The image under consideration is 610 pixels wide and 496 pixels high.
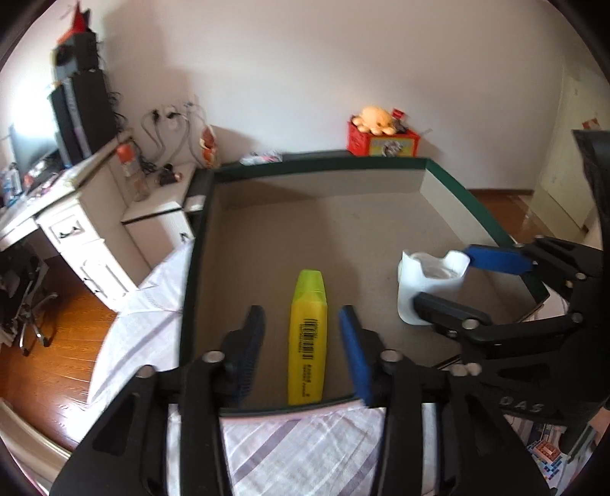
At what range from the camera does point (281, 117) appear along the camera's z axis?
3.267 feet

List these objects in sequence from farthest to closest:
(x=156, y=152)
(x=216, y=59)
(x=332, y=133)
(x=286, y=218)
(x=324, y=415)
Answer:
1. (x=332, y=133)
2. (x=156, y=152)
3. (x=216, y=59)
4. (x=286, y=218)
5. (x=324, y=415)

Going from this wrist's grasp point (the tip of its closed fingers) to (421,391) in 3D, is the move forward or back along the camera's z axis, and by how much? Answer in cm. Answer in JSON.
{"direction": "back", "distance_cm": 7.4}

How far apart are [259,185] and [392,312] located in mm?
191

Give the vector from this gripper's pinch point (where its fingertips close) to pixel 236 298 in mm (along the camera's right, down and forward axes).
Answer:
(-49, 3, 48)

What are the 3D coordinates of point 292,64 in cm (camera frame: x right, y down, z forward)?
(-2.9, -84.1, 81.3)

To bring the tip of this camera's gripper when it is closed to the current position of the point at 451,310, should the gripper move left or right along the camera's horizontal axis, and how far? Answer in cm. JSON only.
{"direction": "right", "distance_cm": 7.9}

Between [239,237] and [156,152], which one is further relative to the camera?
[156,152]

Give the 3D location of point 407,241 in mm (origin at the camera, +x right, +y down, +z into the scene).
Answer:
(114, -10, 230)

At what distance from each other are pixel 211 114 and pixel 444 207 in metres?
1.06

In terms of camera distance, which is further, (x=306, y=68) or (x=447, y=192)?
(x=306, y=68)

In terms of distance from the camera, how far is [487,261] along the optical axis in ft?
0.43

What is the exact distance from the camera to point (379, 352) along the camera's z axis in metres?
0.08

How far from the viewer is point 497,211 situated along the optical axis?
1471 millimetres

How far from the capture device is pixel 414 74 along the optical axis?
0.89 m

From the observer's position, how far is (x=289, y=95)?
926mm

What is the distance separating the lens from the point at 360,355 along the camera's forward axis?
8.0cm

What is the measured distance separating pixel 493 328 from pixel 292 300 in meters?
0.14

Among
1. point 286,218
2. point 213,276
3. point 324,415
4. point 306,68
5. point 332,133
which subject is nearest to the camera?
point 324,415

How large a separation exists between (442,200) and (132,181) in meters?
1.03

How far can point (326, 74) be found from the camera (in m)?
0.87

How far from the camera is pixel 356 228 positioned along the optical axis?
244mm

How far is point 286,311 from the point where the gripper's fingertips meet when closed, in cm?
4.9

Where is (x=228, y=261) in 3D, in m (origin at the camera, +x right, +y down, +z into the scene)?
(-0.064, 0.010, 0.205)

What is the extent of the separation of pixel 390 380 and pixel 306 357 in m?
0.08

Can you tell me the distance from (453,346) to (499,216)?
6.702ft

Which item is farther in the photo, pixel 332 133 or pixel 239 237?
pixel 332 133
